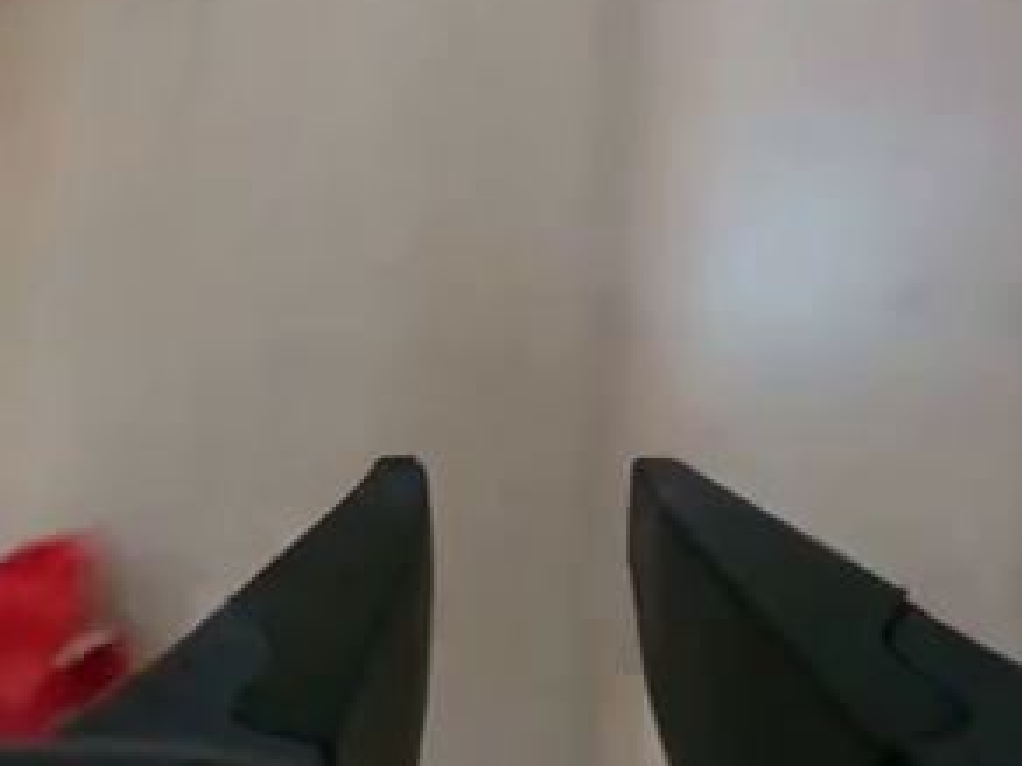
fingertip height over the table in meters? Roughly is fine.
0.04

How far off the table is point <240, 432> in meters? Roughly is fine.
0.00

